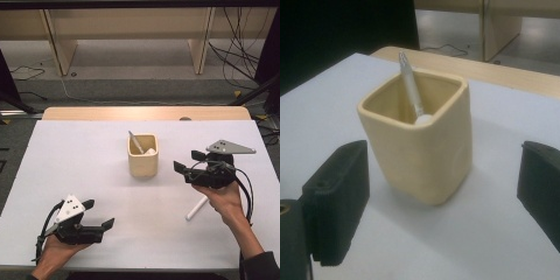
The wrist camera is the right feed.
**Question:** Could you check which is nearer to the camera, the cup at <419, 140> or the surface at <462, 125>? Reply in plain English.
**Answer:** The cup at <419, 140> sits closer.

**Question:** Depth reading at the surface at <299, 146>? Reply in plain English.
**Answer:** That's 37.9 centimetres.

**Question:** hey which is further back, the surface at <464, 21> or the surface at <437, 254>
Reply in plain English.
**Answer:** The surface at <464, 21> is further away.

**Question:** The cup at <419, 140> to the surface at <429, 131>, how far? Reply in plain English.
**Answer:** Around 1.1 centimetres, point to point.

**Question:** Along the viewing direction, how far away is the surface at <429, 131>? Reply in plain English.
**Answer:** It's roughly 19.4 centimetres from the lens.

